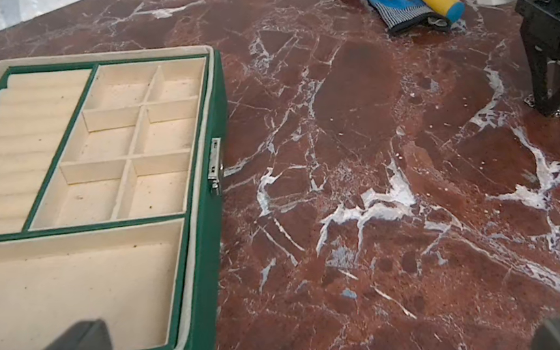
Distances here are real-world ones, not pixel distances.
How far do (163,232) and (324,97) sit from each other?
0.672 ft

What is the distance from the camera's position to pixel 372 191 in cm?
32.7

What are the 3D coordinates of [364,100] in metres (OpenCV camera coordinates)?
(0.078, -0.065, 0.392)

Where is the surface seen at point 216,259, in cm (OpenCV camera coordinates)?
(-3.8, 4.6, 28.8)

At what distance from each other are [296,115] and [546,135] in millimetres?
212

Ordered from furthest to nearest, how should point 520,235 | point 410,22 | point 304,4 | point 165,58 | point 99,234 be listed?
point 304,4 > point 410,22 > point 165,58 > point 520,235 > point 99,234

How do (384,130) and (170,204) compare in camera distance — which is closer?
(170,204)

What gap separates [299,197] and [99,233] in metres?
0.137

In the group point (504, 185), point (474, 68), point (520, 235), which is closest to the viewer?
point (520, 235)

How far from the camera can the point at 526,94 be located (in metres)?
0.384

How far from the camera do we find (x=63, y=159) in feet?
0.939

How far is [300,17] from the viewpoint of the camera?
1.601 ft

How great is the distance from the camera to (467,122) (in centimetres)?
36.7

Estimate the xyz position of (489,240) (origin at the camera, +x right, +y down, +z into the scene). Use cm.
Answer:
(14.2, 4.0, 29.6)

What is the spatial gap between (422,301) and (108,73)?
0.893 ft

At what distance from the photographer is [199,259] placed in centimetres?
23.6

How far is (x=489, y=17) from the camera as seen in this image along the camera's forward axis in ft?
1.537

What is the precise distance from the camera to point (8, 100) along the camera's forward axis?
33.0cm

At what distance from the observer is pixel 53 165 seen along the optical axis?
281 mm

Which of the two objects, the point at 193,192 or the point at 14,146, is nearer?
the point at 193,192

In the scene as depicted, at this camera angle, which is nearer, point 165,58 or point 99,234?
point 99,234

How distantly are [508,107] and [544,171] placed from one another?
0.071 meters

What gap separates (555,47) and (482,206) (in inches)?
5.05
